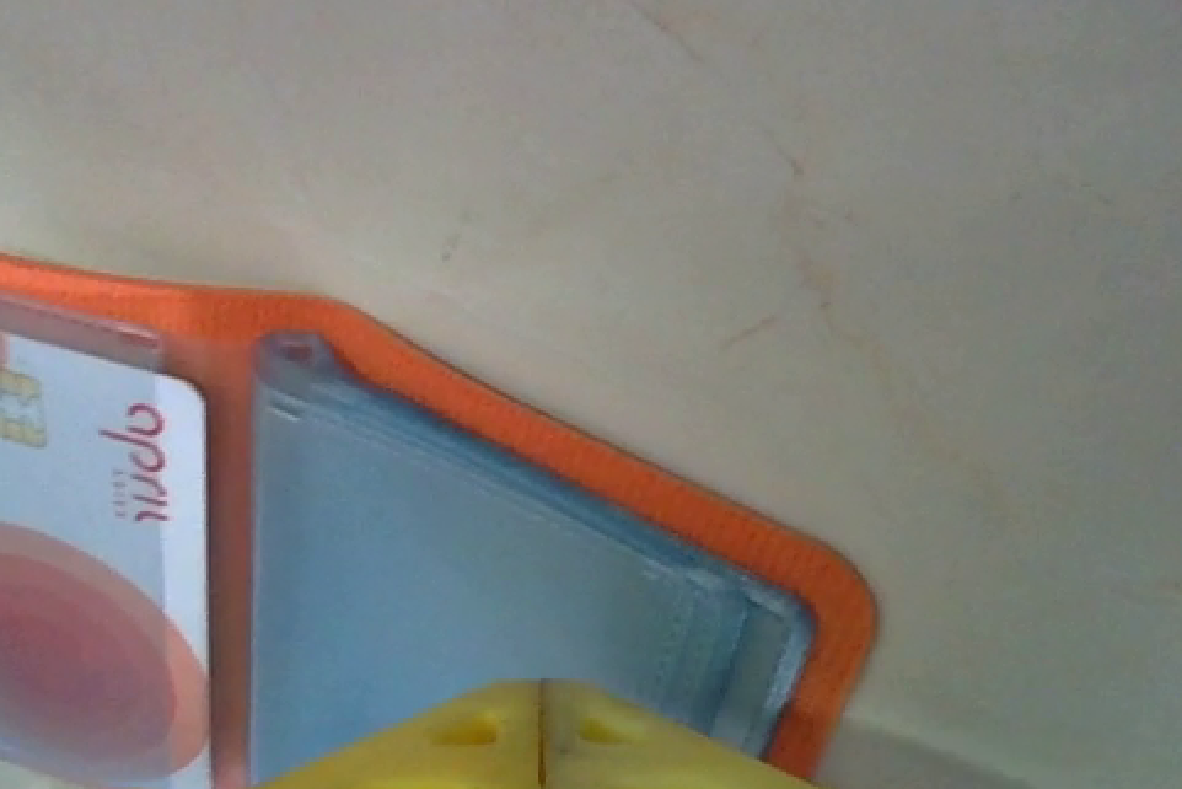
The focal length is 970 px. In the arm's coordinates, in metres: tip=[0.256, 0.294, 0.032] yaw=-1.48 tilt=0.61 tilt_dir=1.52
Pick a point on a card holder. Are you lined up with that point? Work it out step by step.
Card holder: at (556, 460)
Going straight down, the gripper lands at: (619, 648)
Gap right in the picture ~ -0.009 m
Gap up in the picture ~ 0.019 m
Picture right, in the arm's axes = (cos(yaw), sin(yaw)) = (cos(-1.48), sin(-1.48)) = (0.091, -0.996)
Picture up, in the arm's axes = (-sin(yaw), cos(yaw)) = (0.996, 0.091)
Move = gap right * picture right + gap up * picture up = -0.009 * (0.091, -0.996) + 0.019 * (0.996, 0.091) = (0.018, 0.011) m
Target = tip + move = (0.256, 0.294) + (0.018, 0.011) = (0.274, 0.305) m
Length of the move = sqrt(0.018**2 + 0.011**2) = 0.021 m
Lined up (within 0.02 m)? 0.021 >= 0.02, so no
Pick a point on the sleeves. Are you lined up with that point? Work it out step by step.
Sleeves: at (460, 581)
Going straight down, the gripper lands at: (619, 648)
Gap right in the picture ~ -0.020 m
Gap up in the picture ~ 0.002 m
Picture right, in the arm's axes = (cos(yaw), sin(yaw)) = (cos(-1.48), sin(-1.48)) = (0.091, -0.996)
Picture up, in the arm's axes = (-sin(yaw), cos(yaw)) = (0.996, 0.091)
Move = gap right * picture right + gap up * picture up = -0.020 * (0.091, -0.996) + 0.002 * (0.996, 0.091) = (0.000, 0.020) m
Target = tip + move = (0.256, 0.294) + (0.000, 0.020) = (0.256, 0.314) m
Length of the move = sqrt(0.000**2 + 0.020**2) = 0.02000 m
Lined up (within 0.02 m)? 0.02000 >= 0.02, so no
